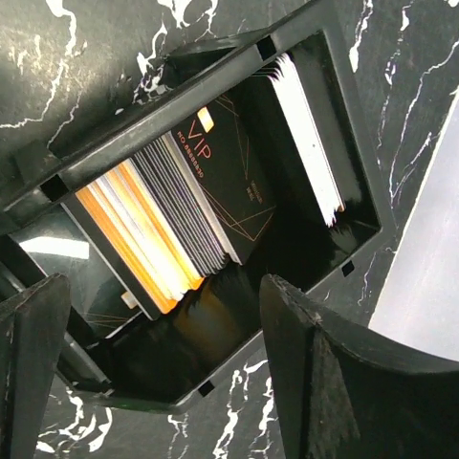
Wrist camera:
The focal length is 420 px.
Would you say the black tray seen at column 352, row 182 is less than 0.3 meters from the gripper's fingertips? Yes
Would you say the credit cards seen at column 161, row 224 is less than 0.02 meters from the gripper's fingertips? No
